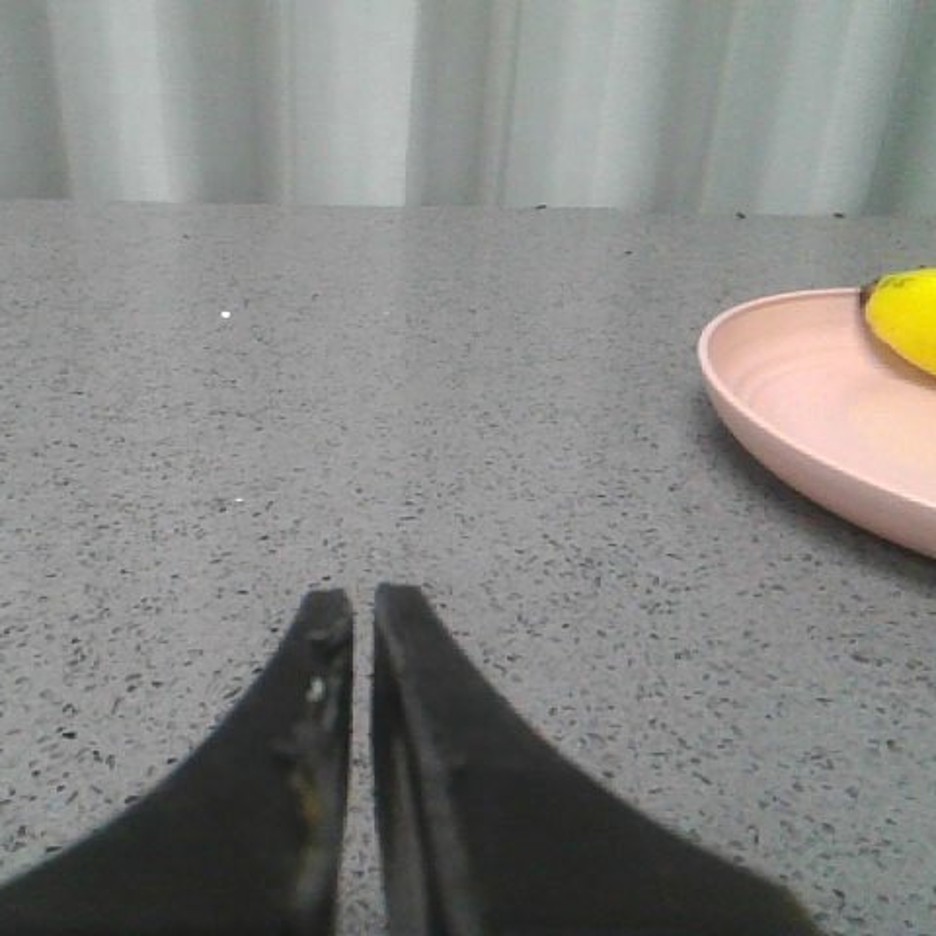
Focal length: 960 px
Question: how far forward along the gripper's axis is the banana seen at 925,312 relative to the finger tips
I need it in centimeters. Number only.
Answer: 25.2

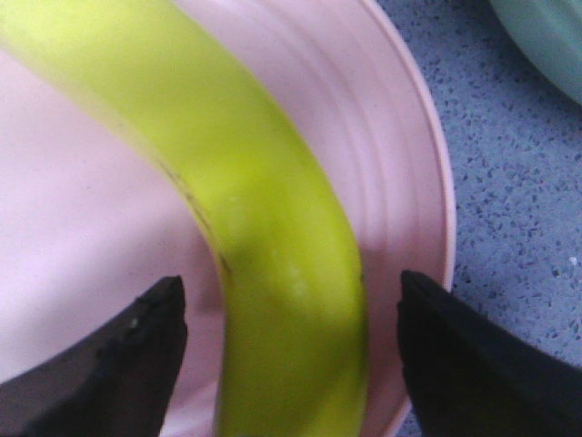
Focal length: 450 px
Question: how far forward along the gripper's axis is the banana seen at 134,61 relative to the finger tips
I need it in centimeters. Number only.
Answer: 1.1

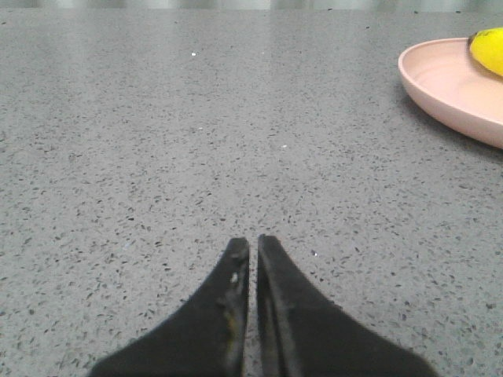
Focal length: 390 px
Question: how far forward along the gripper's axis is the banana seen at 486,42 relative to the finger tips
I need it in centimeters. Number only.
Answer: 25.7

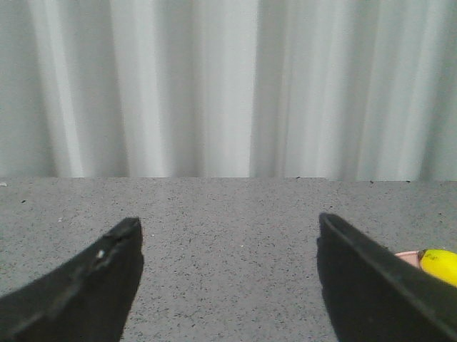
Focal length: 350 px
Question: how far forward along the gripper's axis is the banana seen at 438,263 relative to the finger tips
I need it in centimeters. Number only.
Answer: 19.9

